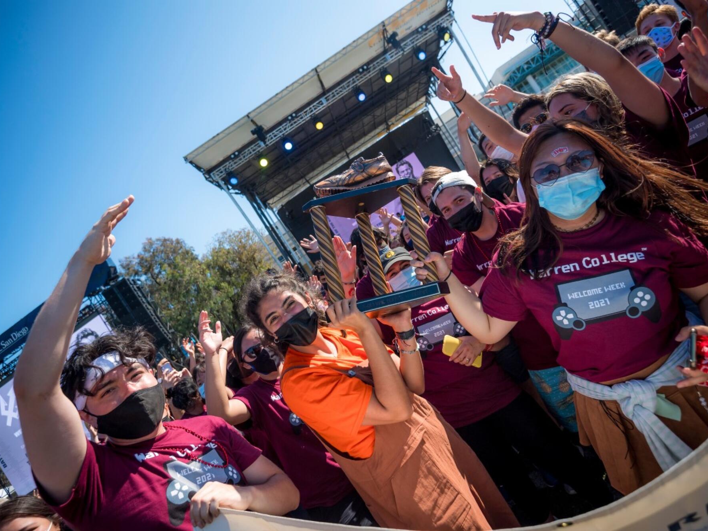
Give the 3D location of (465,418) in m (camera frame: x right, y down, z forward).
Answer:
(0.73, 1.01, 2.78)

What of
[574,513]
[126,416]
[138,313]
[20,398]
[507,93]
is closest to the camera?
[20,398]

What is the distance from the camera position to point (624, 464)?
1.79m

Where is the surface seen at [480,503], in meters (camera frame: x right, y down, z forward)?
(0.61, 1.15, 2.05)

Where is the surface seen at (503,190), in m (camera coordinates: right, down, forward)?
(1.57, -0.78, 4.42)

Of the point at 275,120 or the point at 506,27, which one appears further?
the point at 275,120

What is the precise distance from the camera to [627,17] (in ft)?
42.5

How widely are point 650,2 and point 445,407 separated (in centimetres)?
1434

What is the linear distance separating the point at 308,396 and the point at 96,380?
0.98 m

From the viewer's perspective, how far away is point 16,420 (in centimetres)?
826

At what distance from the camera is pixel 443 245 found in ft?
10.7

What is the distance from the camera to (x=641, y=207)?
5.80ft

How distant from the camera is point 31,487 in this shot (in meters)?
8.20

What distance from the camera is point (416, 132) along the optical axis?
1446 cm

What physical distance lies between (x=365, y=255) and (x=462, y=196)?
2.96ft

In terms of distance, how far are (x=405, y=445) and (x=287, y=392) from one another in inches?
23.2

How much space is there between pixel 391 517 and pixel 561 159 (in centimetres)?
175

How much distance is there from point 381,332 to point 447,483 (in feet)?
4.18

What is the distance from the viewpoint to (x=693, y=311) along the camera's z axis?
2033 millimetres

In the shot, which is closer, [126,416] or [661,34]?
[126,416]

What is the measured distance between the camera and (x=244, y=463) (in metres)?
2.07

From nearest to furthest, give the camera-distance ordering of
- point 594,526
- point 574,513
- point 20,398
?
1. point 594,526
2. point 20,398
3. point 574,513

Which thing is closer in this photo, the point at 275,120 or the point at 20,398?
the point at 20,398
